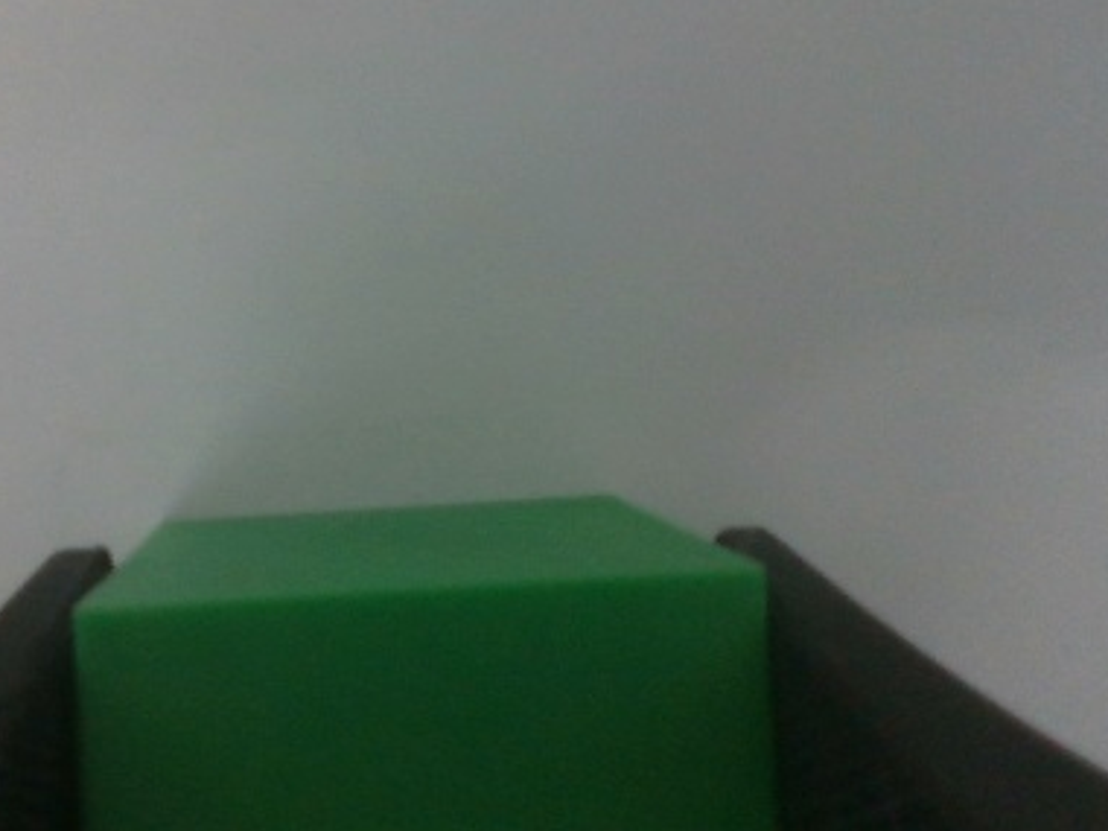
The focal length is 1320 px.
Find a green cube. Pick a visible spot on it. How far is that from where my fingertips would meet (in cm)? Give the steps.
Where the fingertips would meet: at (437, 632), depth ≈ 11.9 cm
Green cube: at (435, 669), depth ≈ 10.0 cm
Forward = object depth - fingertip depth = 10.0 - 11.9 = -1.9 cm
Right of the fingertips ≈ -0.1 cm
Down from the fingertips ≈ -0.2 cm
Straight-line distance = √(forward² + right² + down²) = √((-1.9)² + (-0.1)² + (-0.2)²) = 1.9 cm
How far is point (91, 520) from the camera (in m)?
0.146
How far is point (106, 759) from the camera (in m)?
0.099
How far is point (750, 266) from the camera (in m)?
0.150
